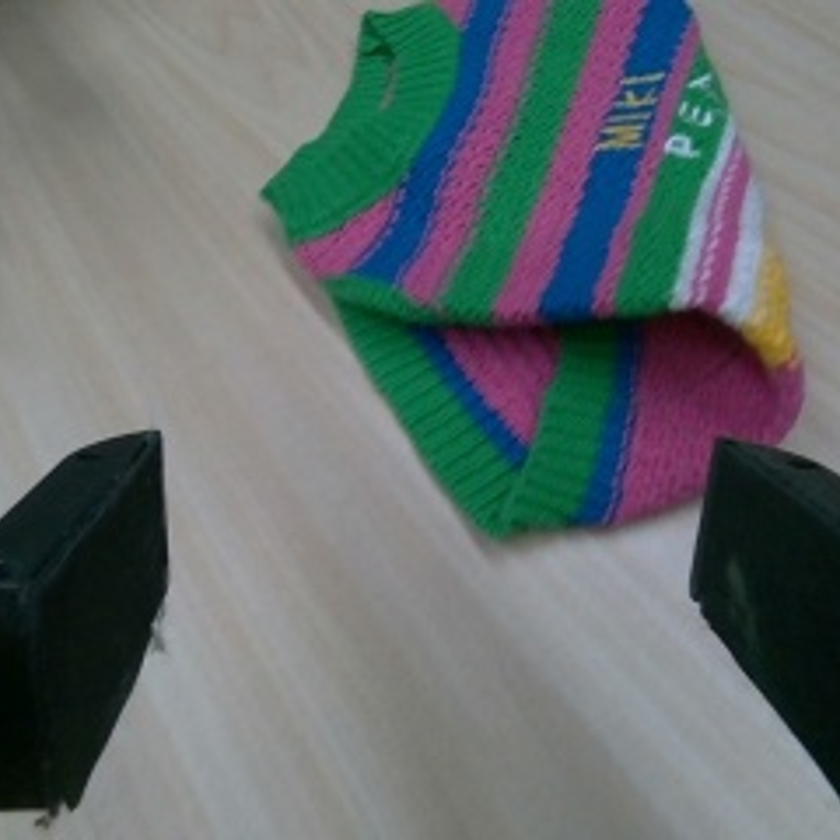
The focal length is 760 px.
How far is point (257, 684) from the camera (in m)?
0.18
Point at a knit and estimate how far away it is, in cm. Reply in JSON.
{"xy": [519, 201], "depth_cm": 23.0}
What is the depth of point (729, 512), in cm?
9.0
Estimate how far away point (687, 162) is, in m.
0.21
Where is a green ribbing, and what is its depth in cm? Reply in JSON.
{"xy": [659, 243], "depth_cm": 20.3}
